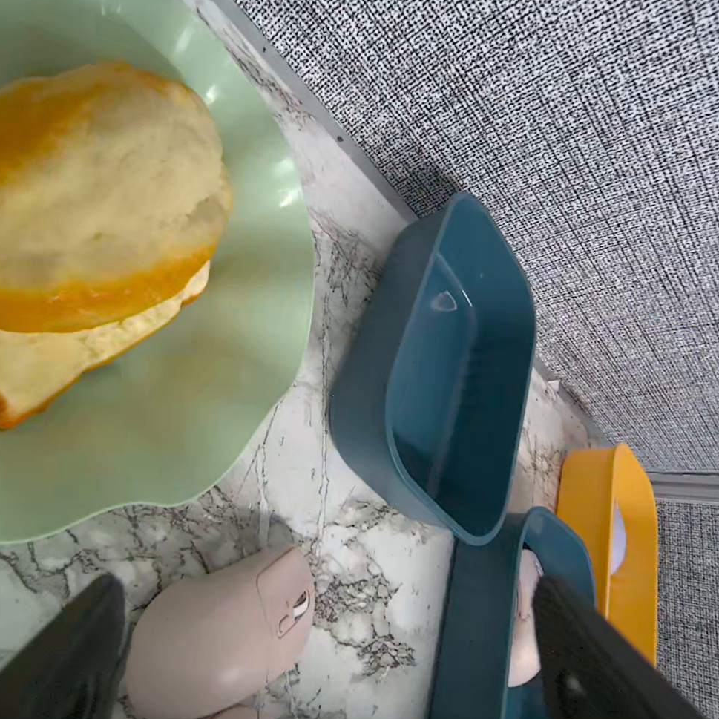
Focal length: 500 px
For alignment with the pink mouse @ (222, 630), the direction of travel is left.
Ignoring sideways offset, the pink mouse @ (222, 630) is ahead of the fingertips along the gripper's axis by 9.0 centimeters.
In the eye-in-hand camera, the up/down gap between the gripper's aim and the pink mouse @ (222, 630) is 15.0 centimeters down.
